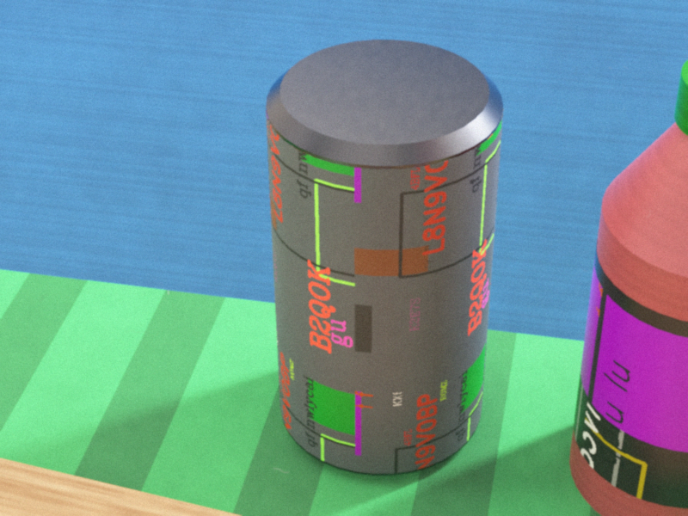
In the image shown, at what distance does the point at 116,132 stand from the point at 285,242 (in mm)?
420

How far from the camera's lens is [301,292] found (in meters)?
0.393

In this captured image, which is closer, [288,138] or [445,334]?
[288,138]

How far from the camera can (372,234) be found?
369 mm

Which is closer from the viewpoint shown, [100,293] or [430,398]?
[430,398]

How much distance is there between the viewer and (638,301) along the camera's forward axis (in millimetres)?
364

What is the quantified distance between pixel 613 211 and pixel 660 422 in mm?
61

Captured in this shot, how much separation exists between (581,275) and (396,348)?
1.338 feet

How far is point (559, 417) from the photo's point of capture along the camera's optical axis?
1.476ft

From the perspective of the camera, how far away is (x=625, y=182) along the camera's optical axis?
37.0 cm

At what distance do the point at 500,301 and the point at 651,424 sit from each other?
0.423 m

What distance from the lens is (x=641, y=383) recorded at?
1.237 ft

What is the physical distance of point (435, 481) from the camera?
42.7 centimetres

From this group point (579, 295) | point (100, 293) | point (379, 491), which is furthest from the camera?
point (579, 295)

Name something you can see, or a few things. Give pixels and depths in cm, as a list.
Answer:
- can (383, 250): 37.2 cm

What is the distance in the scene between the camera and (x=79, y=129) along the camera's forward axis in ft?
2.599

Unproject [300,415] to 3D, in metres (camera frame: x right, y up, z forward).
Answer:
(-0.013, -0.049, 0.425)

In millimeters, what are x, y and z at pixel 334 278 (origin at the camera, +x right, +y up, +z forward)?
(-3, -6, 381)
